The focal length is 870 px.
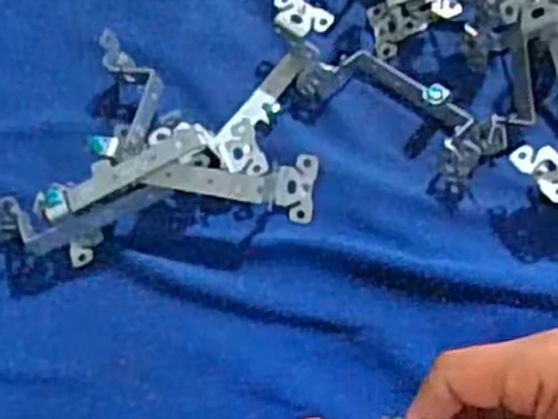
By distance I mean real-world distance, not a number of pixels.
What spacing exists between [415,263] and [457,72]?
10.6 centimetres

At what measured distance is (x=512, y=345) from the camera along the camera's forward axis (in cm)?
31.0

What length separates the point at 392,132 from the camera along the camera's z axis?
43.3 cm

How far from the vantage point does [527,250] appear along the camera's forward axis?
0.394 m

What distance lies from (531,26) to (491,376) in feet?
0.564

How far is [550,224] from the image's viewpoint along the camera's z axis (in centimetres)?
39.5

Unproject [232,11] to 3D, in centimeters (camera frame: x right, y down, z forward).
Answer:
(-2.4, -10.8, 47.5)

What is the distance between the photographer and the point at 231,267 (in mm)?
423

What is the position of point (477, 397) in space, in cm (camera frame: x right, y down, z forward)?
(7.4, 7.0, 31.6)

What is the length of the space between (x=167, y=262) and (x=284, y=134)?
86 mm

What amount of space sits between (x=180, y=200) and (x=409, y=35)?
0.485 feet

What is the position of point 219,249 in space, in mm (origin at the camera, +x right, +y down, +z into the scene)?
(-28, 19, 425)

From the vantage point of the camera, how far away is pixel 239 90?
0.456 m

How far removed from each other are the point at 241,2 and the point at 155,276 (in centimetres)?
15.8

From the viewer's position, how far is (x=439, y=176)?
0.417m

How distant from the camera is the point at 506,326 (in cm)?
38.5

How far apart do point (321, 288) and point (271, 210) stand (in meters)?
0.046

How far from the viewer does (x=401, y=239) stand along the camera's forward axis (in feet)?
1.344
